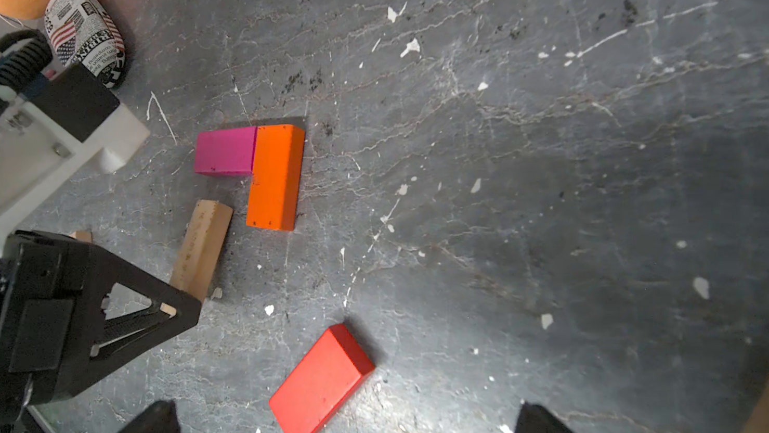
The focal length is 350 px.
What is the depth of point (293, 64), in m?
0.234
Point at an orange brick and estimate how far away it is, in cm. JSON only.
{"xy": [275, 177], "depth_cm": 21.3}
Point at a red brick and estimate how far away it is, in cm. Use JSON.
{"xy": [322, 384], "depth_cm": 18.3}
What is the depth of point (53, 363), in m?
0.146
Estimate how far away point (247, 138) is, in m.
0.229
